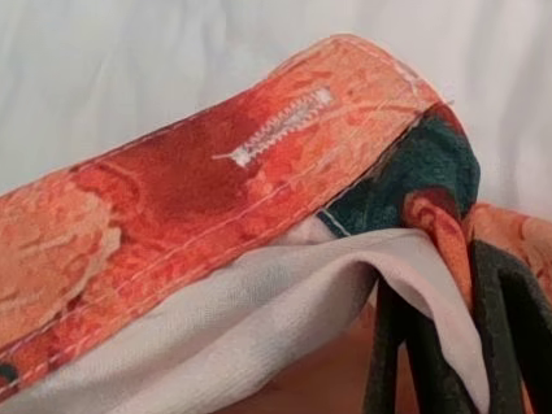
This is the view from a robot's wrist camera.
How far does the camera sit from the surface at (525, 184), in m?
In this image, the depth of the surface at (525, 184) is roughly 0.248m.
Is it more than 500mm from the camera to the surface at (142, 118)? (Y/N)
N
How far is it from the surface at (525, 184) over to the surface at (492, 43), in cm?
Straight-line distance, the surface at (525, 184) to the surface at (492, 43): 4.3cm.
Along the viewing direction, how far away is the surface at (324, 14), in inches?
The distance between the lens and the surface at (324, 14) is 11.4in.
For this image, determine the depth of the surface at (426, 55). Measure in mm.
The z-distance from the camera to the surface at (426, 55) is 266mm.
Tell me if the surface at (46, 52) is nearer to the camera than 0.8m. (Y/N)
Y
